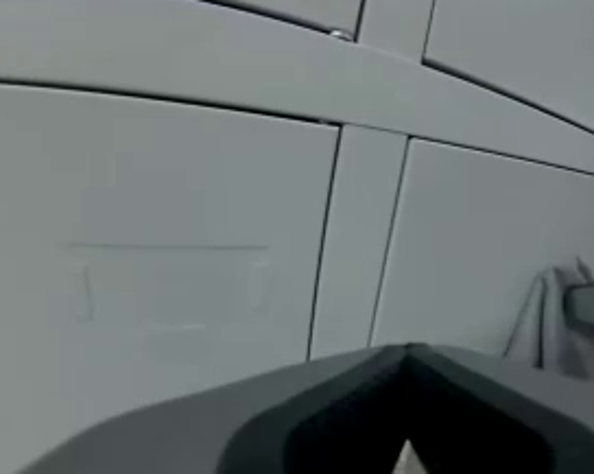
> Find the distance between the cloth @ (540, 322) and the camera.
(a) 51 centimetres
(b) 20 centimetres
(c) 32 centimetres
(b)
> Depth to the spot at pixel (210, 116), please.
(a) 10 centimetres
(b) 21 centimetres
(a)
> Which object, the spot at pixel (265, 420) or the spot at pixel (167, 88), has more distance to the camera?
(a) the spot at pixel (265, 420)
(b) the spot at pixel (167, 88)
(b)
